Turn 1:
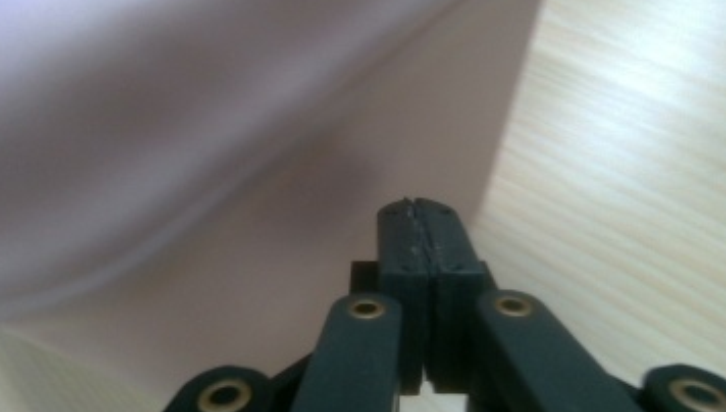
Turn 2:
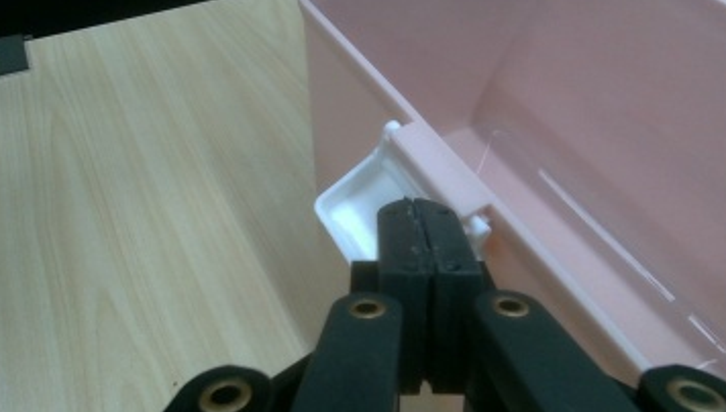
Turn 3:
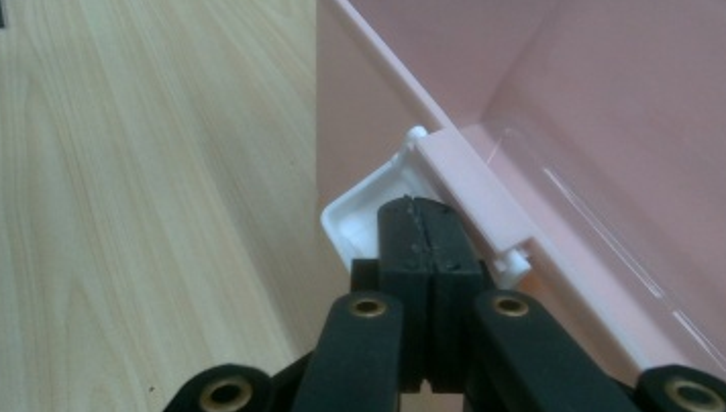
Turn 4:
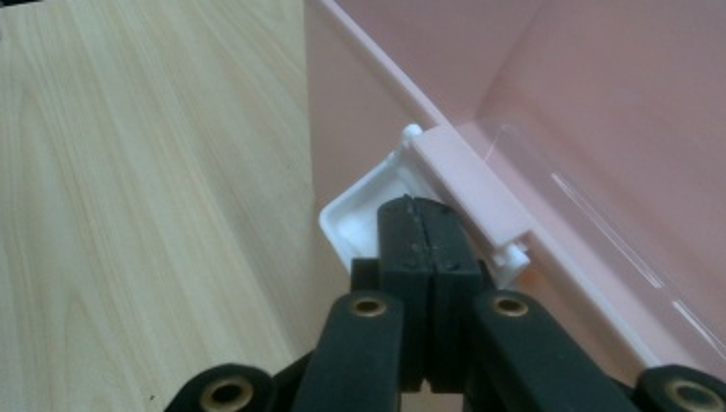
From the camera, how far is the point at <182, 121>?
0.267 m.
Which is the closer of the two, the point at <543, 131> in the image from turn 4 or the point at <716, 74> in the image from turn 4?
The point at <716, 74> in the image from turn 4.
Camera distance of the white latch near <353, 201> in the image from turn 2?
0.136 m.
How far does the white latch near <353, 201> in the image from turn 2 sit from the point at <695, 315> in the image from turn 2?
0.209 m.
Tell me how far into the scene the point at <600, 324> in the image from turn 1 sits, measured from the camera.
0.177 m.
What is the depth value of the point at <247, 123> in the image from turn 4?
0.271 m.
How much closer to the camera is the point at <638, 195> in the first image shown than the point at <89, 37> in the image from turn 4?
0.088 m.
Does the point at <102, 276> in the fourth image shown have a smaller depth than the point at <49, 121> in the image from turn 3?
Yes.
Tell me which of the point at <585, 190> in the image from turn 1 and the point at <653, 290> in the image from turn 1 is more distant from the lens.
The point at <585, 190> in the image from turn 1.
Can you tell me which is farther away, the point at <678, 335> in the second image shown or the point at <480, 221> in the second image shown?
The point at <678, 335> in the second image shown.
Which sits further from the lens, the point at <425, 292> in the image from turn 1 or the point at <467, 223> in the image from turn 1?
The point at <467, 223> in the image from turn 1.
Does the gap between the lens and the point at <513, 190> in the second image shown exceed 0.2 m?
Yes.
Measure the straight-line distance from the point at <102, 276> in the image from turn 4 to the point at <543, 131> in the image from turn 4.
0.253 m.
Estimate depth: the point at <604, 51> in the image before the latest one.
0.222 m.
